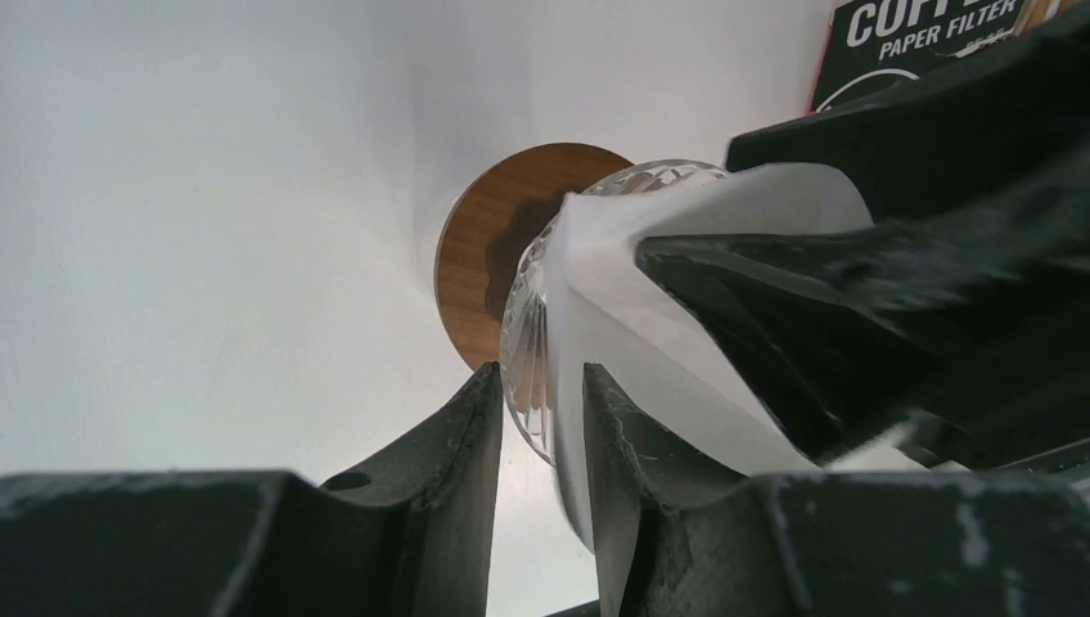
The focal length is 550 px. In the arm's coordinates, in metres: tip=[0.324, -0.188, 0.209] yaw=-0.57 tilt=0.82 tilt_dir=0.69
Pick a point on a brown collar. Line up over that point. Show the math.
Brown collar: pixel (489, 246)
Spot straight below the gripper: (494, 342)
Error right in the image ≈ -0.002 m
Error up in the image ≈ 0.035 m
Image right, in the arm's axes = (cos(yaw), sin(yaw)) = (cos(-0.57), sin(-0.57)) = (0.842, -0.540)
Image up, in the arm's axes = (-sin(yaw), cos(yaw)) = (0.540, 0.842)
Move = error right * image right + error up * image up = -0.002 * (0.842, -0.540) + 0.035 * (0.540, 0.842) = (0.017, 0.031) m
Goal = tip + move = (0.324, -0.188) + (0.017, 0.031) = (0.341, -0.157) m
Length of the move = sqrt(0.017^2 + 0.031^2) = 0.035 m
Lined up to begin with (within 0.02 m)? 0.035 >= 0.02, so no
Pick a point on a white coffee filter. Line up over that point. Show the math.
White coffee filter: pixel (604, 296)
Spot straight below the gripper: (494, 342)
Error right in the image ≈ 0.018 m
Error up in the image ≈ 0.021 m
Image right, in the arm's axes = (cos(yaw), sin(yaw)) = (cos(-0.57), sin(-0.57)) = (0.842, -0.540)
Image up, in the arm's axes = (-sin(yaw), cos(yaw)) = (0.540, 0.842)
Move = error right * image right + error up * image up = 0.018 * (0.842, -0.540) + 0.021 * (0.540, 0.842) = (0.026, 0.008) m
Goal = tip + move = (0.324, -0.188) + (0.026, 0.008) = (0.350, -0.180) m
Length of the move = sqrt(0.026^2 + 0.008^2) = 0.027 m
Lined up to begin with (within 0.02 m)? 0.027 >= 0.02, so no
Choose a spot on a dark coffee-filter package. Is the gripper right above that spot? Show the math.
Dark coffee-filter package: pixel (926, 31)
Spot straight below the gripper: (494, 342)
Error right in the image ≈ 0.278 m
Error up in the image ≈ 0.163 m
Image right, in the arm's axes = (cos(yaw), sin(yaw)) = (cos(-0.57), sin(-0.57)) = (0.842, -0.540)
Image up, in the arm's axes = (-sin(yaw), cos(yaw)) = (0.540, 0.842)
Move = error right * image right + error up * image up = 0.278 * (0.842, -0.540) + 0.163 * (0.540, 0.842) = (0.322, -0.013) m
Goal = tip + move = (0.324, -0.188) + (0.322, -0.013) = (0.646, -0.201) m
Length of the move = sqrt(0.322^2 + (-0.013)^2) = 0.322 m
Lined up (within 0.02 m)? 0.322 >= 0.02, so no
